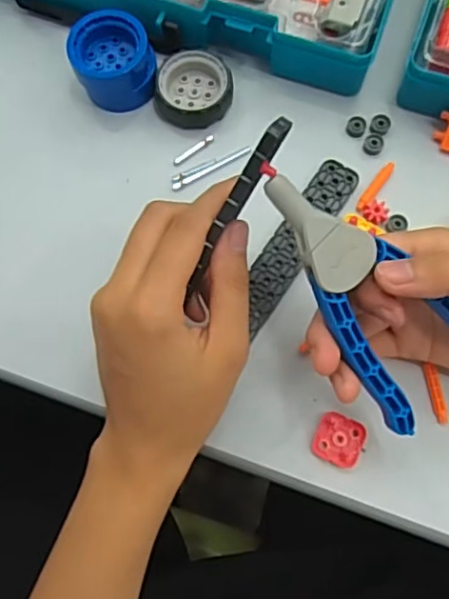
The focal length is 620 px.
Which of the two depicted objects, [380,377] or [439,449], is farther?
[439,449]

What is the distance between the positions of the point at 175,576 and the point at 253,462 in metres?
0.231

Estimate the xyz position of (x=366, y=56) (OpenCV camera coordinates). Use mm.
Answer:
(86, -146, 368)

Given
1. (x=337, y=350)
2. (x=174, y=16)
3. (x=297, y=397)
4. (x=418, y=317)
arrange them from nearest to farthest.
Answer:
(x=337, y=350)
(x=418, y=317)
(x=297, y=397)
(x=174, y=16)

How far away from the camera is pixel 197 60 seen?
392mm

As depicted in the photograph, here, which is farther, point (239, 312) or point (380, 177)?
point (380, 177)

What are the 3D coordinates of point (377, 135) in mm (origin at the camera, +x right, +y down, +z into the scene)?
(96, -103, 387)

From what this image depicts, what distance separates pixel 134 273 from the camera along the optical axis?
0.916 feet

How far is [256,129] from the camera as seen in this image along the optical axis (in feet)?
1.293

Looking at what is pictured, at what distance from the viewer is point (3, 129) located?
0.401 metres

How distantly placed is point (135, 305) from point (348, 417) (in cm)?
14.1

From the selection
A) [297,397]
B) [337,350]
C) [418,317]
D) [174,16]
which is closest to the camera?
[337,350]

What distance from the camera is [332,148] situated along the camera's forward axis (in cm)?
38.5

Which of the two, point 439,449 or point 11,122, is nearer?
point 439,449

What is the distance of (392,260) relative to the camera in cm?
27.4

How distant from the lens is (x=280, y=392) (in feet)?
1.143

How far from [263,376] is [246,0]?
23.2 centimetres

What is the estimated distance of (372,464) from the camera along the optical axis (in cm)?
33.3

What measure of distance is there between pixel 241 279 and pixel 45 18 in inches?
10.24

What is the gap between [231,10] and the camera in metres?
0.374

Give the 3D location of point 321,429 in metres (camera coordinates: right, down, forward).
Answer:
(0.052, 0.070, 0.340)

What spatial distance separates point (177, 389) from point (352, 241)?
10.3cm

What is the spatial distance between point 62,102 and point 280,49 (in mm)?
146
